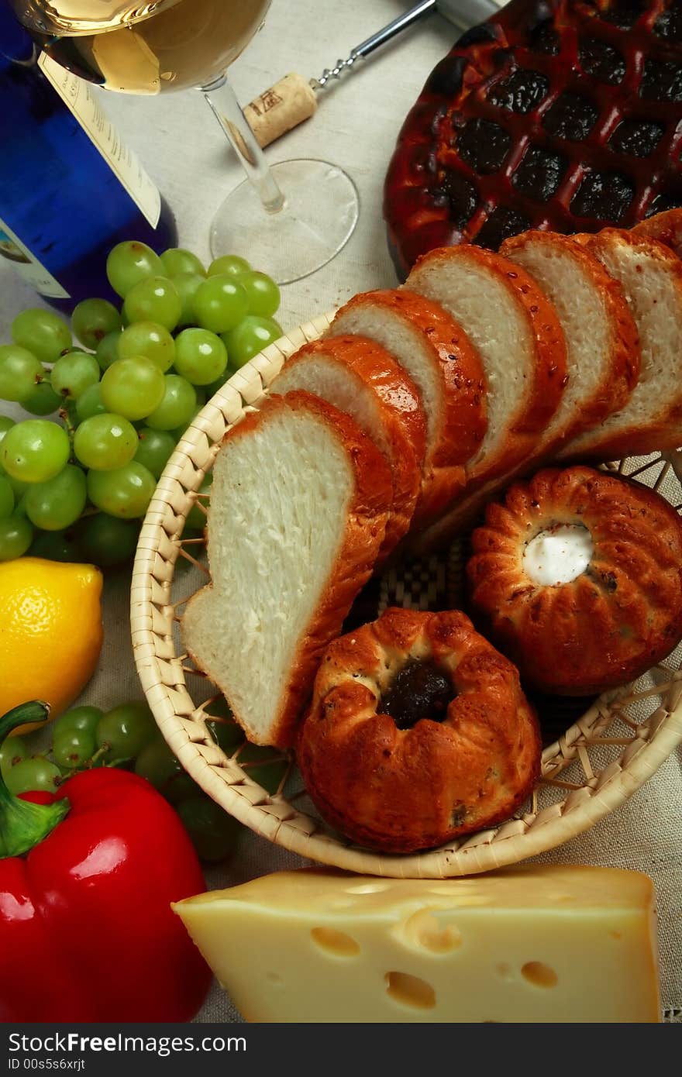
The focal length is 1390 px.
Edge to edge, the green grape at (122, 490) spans 0.022 m.
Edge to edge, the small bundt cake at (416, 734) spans 0.084 m.
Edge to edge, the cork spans 0.023 m.
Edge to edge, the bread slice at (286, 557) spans 0.062 m.
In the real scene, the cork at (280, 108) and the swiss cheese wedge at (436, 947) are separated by 0.428 m, point to point.
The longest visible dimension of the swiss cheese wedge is 0.148 m.
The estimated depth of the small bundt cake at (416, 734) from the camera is 0.464 m.
